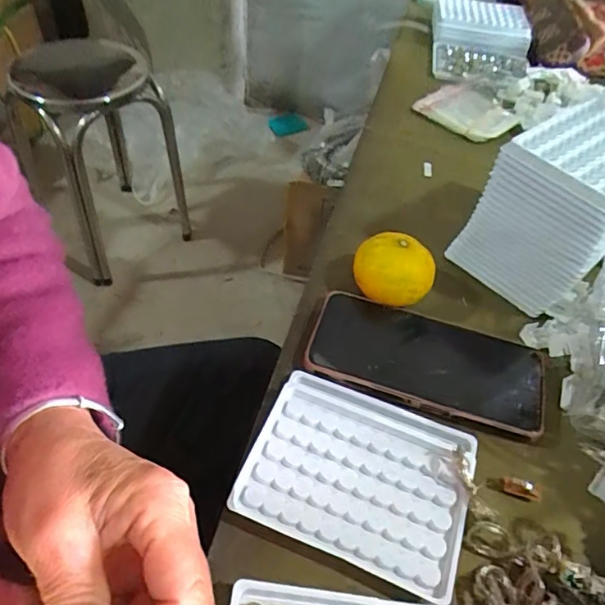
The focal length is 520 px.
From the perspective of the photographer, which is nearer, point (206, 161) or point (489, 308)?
point (489, 308)

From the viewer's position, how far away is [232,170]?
1.588 metres

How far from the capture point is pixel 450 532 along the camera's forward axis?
0.306m

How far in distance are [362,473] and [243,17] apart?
178.6cm

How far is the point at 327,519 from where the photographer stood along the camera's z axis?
0.995 ft

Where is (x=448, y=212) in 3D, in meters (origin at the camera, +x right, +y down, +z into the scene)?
(0.143, -0.088, 0.519)

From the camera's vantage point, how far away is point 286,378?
37.2cm

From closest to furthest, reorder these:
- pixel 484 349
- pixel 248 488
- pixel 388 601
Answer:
pixel 388 601 < pixel 248 488 < pixel 484 349

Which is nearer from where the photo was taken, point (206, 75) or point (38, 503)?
point (38, 503)

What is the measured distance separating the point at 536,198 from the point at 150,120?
1384 mm

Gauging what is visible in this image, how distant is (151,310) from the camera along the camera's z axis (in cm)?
134.4

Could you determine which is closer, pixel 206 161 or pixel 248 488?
pixel 248 488

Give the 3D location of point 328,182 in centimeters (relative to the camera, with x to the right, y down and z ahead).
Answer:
(6.1, -28.7, 126.0)

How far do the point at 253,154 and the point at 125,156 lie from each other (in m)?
0.397

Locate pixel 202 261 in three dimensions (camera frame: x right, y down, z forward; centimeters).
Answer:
(-28.7, -11.6, 150.0)

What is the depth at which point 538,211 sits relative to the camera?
1.294 ft

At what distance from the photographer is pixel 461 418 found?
0.361 meters

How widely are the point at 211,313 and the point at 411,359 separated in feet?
3.217

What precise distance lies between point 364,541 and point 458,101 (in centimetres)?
54.4

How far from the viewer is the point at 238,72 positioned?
1.772m

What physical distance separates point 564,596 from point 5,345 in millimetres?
330

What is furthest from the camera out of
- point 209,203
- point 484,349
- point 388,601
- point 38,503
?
point 209,203

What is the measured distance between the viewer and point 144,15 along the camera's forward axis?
1503mm
